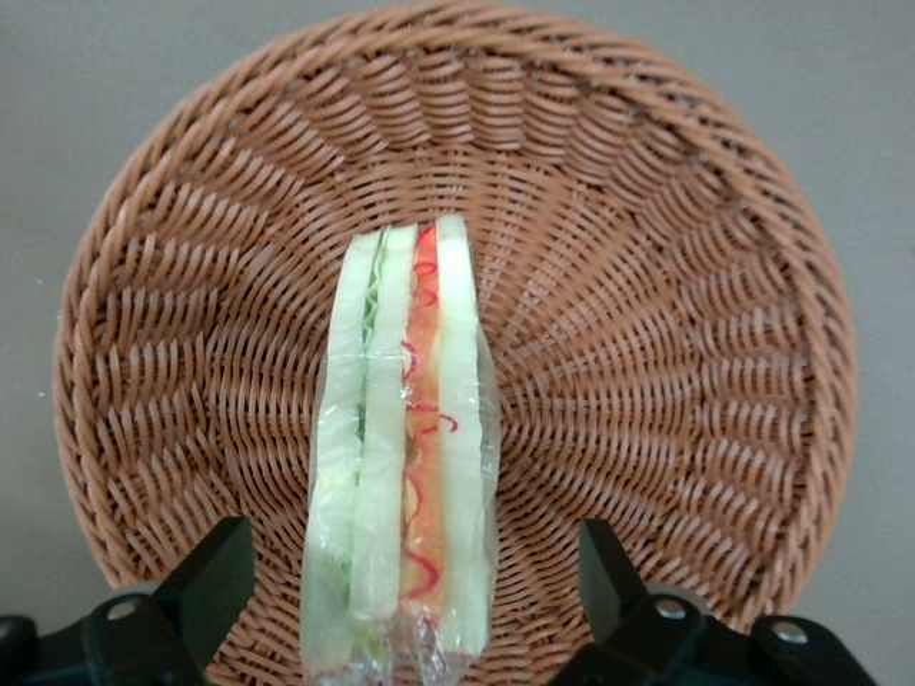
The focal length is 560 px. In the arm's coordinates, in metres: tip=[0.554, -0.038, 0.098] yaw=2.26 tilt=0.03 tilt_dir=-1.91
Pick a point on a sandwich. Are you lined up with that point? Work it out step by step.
Sandwich: at (405, 458)
Where the gripper would land: (420, 527)
Gap right in the picture ≈ -0.002 m
Gap up in the picture ≈ 0.024 m
Picture right, in the arm's axes = (cos(yaw), sin(yaw)) = (cos(2.26), sin(2.26)) = (-0.636, 0.772)
Picture up, in the arm's axes = (-sin(yaw), cos(yaw)) = (-0.772, -0.636)
Move = gap right * picture right + gap up * picture up = -0.002 * (-0.636, 0.772) + 0.024 * (-0.772, -0.636) = (-0.017, -0.017) m
New position = tip + move = (0.554, -0.038) + (-0.017, -0.017) = (0.537, -0.055) m
Length of the move = sqrt((-0.017)^2 + (-0.017)^2) = 0.024 m
Lined up (within 0.02 m)? 0.024 >= 0.02, so no
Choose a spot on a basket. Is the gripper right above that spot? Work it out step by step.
Basket: at (672, 327)
Where the gripper would land: (420, 527)
Gap right in the picture ≈ 0.101 m
Gap up in the picture ≈ 0.050 m
Picture right, in the arm's axes = (cos(yaw), sin(yaw)) = (cos(2.26), sin(2.26)) = (-0.636, 0.772)
Picture up, in the arm's axes = (-sin(yaw), cos(yaw)) = (-0.772, -0.636)
Move = gap right * picture right + gap up * picture up = 0.101 * (-0.636, 0.772) + 0.050 * (-0.772, -0.636) = (-0.103, 0.046) m
New position = tip + move = (0.554, -0.038) + (-0.103, 0.046) = (0.451, 0.008) m
Length of the move = sqrt((-0.103)^2 + 0.046^2) = 0.113 m
Lined up (within 0.02 m)? 0.113 >= 0.02, so no
